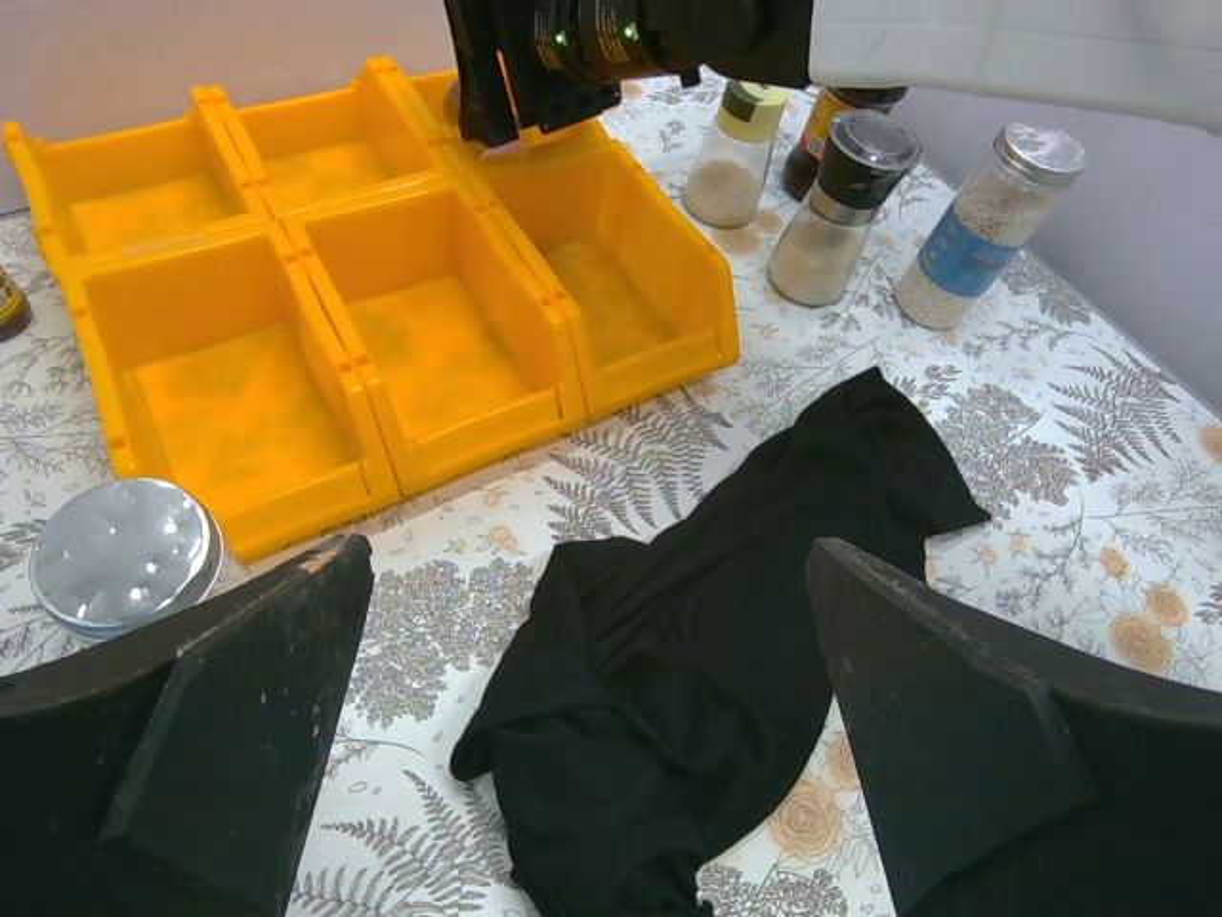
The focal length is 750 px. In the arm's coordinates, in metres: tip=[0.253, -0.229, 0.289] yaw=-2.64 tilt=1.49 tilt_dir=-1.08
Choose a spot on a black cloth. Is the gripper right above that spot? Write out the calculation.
Black cloth: pixel (743, 629)
Spot straight below the gripper: (506, 796)
Gap right in the image ≈ 0.126 m
Gap up in the image ≈ 0.095 m
Image right, in the arm's axes = (cos(yaw), sin(yaw)) = (cos(-2.64), sin(-2.64)) = (-0.877, -0.481)
Image up, in the arm's axes = (-sin(yaw), cos(yaw)) = (0.481, -0.877)
Move = gap right * image right + gap up * image up = 0.126 * (-0.877, -0.481) + 0.095 * (0.481, -0.877) = (-0.065, -0.144) m
New position = tip + move = (0.253, -0.229) + (-0.065, -0.144) = (0.188, -0.373) m
Length of the move = sqrt((-0.065)^2 + (-0.144)^2) = 0.158 m
Lined up (within 0.02 m)? 0.158 >= 0.02, so no
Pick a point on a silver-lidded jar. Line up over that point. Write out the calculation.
Silver-lidded jar: pixel (125, 554)
Spot straight below the gripper: (506, 796)
Gap right in the image ≈ -0.141 m
Gap up in the image ≈ 0.048 m
Image right, in the arm's axes = (cos(yaw), sin(yaw)) = (cos(-2.64), sin(-2.64)) = (-0.877, -0.481)
Image up, in the arm's axes = (-sin(yaw), cos(yaw)) = (0.481, -0.877)
Move = gap right * image right + gap up * image up = -0.141 * (-0.877, -0.481) + 0.048 * (0.481, -0.877) = (0.147, 0.026) m
New position = tip + move = (0.253, -0.229) + (0.147, 0.026) = (0.400, -0.203) m
Length of the move = sqrt(0.147^2 + 0.026^2) = 0.149 m
Lined up before the move (within 0.02 m)? 0.149 >= 0.02, so no
